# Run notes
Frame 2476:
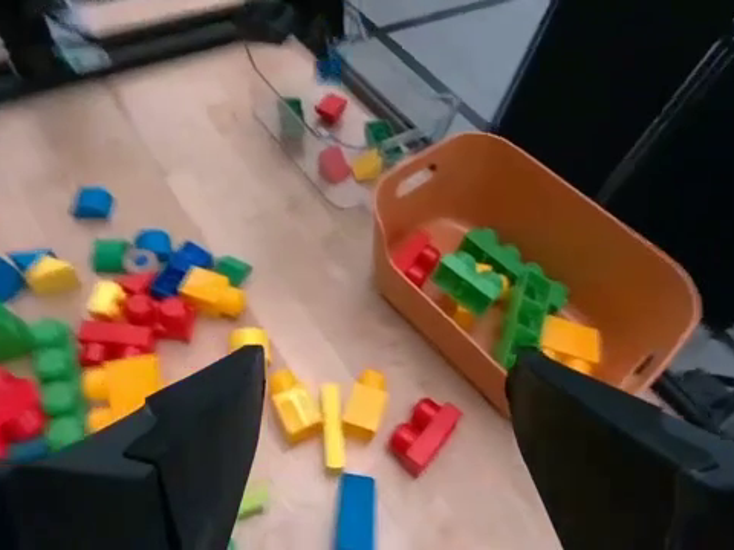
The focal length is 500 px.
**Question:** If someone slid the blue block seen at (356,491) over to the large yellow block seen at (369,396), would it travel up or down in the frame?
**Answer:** up

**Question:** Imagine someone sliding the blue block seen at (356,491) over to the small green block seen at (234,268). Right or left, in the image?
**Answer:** left

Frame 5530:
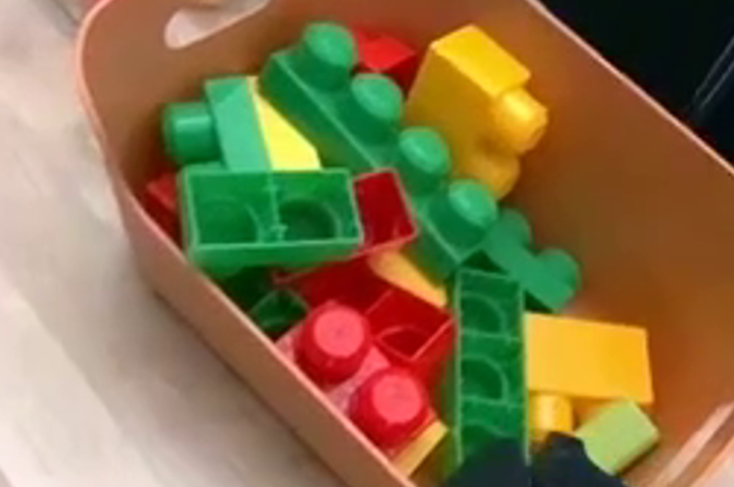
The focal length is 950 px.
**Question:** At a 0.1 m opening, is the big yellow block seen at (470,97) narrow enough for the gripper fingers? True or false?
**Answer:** true

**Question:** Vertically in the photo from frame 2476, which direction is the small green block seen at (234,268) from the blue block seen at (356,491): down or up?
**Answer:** up

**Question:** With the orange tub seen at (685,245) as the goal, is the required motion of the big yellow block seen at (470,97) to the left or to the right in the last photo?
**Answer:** right

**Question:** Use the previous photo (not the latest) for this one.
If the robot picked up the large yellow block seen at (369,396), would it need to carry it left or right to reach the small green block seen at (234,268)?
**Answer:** left

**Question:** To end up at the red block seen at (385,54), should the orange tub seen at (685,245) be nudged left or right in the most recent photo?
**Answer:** left

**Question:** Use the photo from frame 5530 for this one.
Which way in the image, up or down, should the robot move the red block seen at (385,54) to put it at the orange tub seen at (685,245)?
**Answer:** down

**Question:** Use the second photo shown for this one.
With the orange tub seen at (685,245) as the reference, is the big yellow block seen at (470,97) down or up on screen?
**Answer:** up

